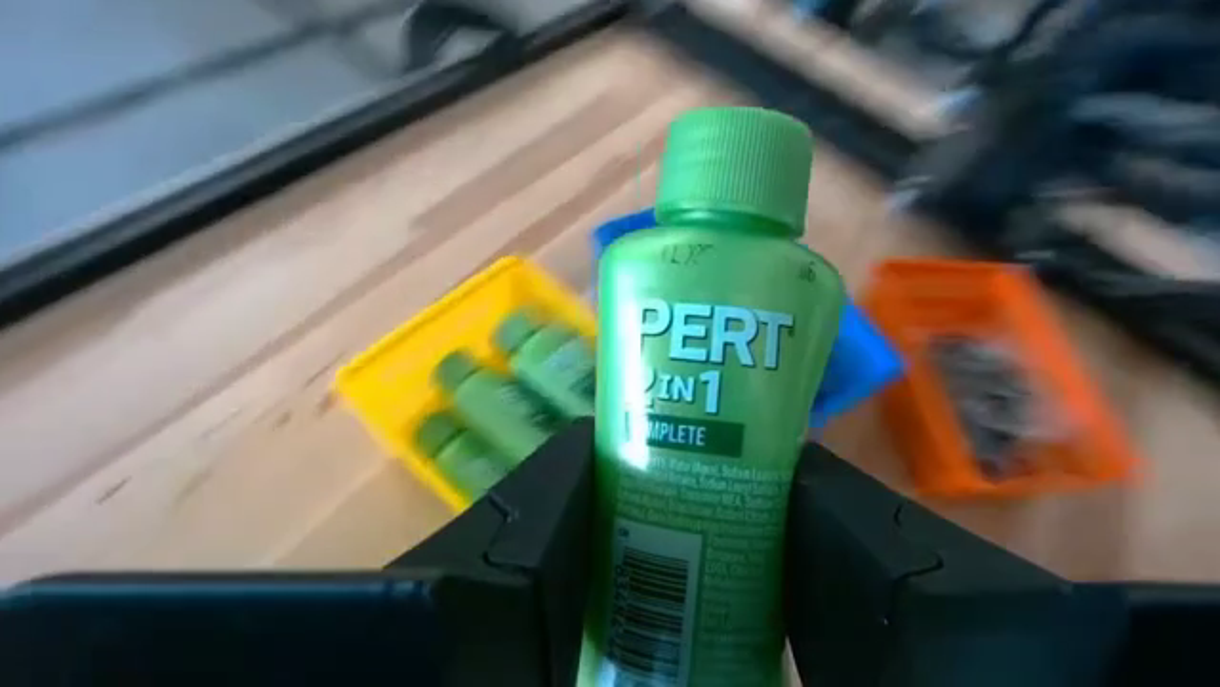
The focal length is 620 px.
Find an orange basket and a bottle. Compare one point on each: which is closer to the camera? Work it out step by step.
Orange basket: pixel (938, 302), depth ~ 39.4 cm
Bottle: pixel (721, 296), depth ~ 7.9 cm
Compare the depths: 7.9 < 39.4
Closer: bottle
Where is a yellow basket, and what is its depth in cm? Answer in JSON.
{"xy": [384, 382], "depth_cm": 27.0}
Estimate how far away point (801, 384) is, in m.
0.081
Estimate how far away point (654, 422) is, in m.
0.081
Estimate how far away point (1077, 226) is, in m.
0.499
